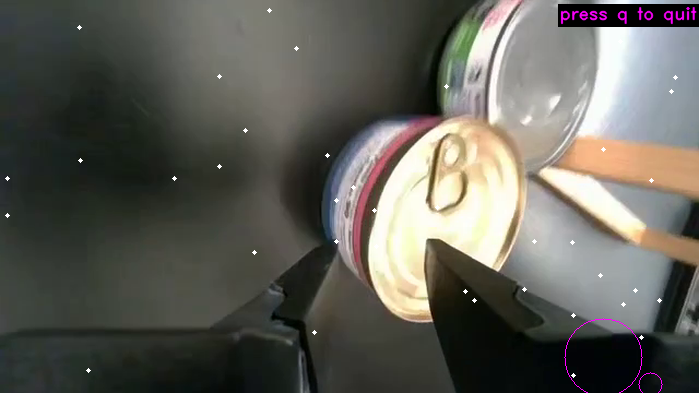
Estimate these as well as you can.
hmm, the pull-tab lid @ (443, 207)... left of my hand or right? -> right
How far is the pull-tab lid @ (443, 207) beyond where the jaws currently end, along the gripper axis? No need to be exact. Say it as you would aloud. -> three centimetres
